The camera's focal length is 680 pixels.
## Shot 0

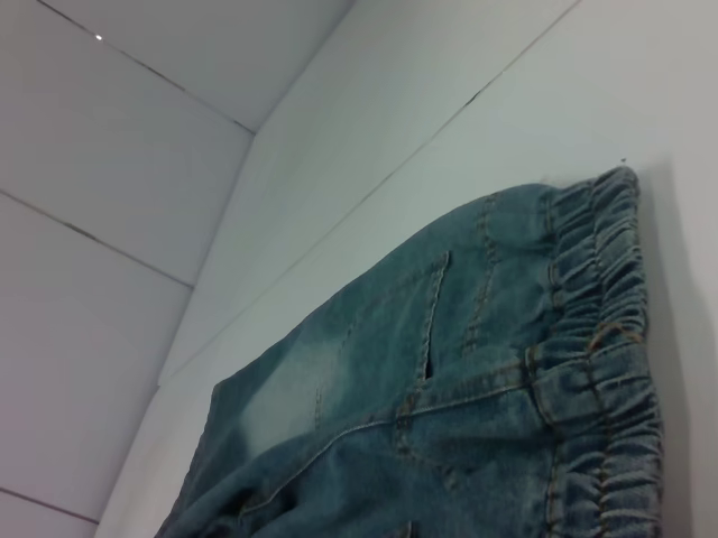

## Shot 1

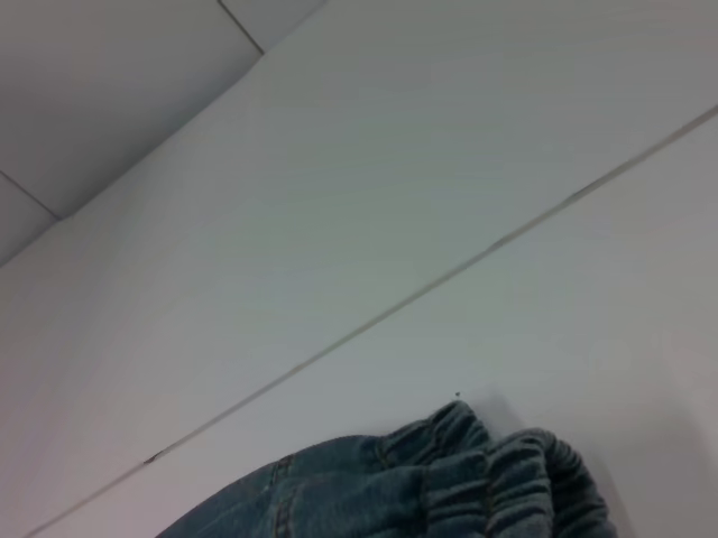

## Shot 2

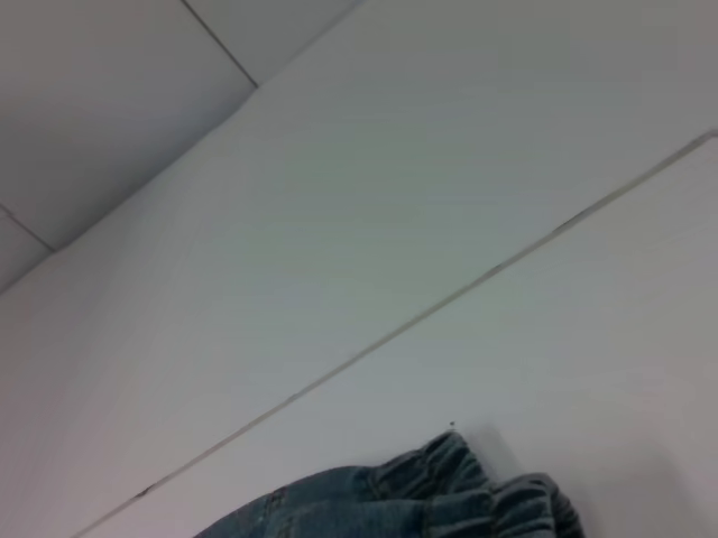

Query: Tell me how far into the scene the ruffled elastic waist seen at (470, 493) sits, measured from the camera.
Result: Judging by eye, the ruffled elastic waist seen at (470, 493) is 25.3 cm from the camera.
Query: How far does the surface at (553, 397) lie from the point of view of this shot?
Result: The depth at the surface at (553, 397) is 28.5 cm.
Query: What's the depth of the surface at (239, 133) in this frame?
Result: The z-distance from the camera to the surface at (239, 133) is 81.6 cm.
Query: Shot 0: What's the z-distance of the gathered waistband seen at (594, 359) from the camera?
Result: The camera sees the gathered waistband seen at (594, 359) at a depth of 24.5 cm.
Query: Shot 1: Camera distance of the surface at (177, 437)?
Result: Relative to the camera, the surface at (177, 437) sits at a depth of 42.8 cm.
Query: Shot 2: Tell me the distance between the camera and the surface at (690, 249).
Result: Judging by eye, the surface at (690, 249) is 29.3 cm from the camera.
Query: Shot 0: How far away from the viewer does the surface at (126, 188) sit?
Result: The picture puts the surface at (126, 188) at a depth of 114.4 cm.
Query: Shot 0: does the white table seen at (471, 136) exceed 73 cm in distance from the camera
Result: Nope.
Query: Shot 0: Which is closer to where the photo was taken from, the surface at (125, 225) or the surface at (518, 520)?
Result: Of the surface at (125, 225) and the surface at (518, 520), the one in front from the camera's view is the surface at (518, 520).
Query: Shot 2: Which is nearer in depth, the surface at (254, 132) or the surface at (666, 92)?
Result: Comparing the surface at (254, 132) with the surface at (666, 92), the nearer to the camera is the surface at (666, 92).
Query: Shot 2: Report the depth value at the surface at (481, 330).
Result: The camera is separated from the surface at (481, 330) by 33.7 cm.
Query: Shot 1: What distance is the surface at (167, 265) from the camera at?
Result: Seen from the camera, the surface at (167, 265) lies at a depth of 62.8 cm.
